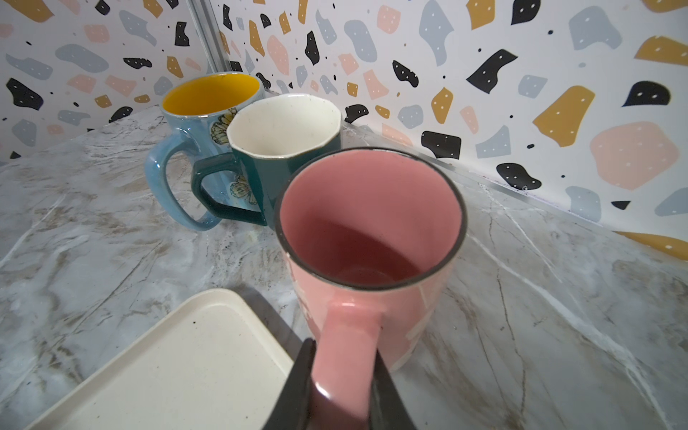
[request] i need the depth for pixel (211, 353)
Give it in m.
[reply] 0.181 metres.
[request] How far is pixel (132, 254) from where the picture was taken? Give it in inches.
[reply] 9.6 inches.
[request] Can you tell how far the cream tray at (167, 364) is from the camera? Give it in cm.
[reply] 17.7 centimetres.
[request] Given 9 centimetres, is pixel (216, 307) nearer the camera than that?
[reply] No.
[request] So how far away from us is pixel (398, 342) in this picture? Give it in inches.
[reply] 4.2 inches.
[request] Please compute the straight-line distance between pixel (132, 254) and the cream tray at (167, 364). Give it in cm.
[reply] 12.6 centimetres.
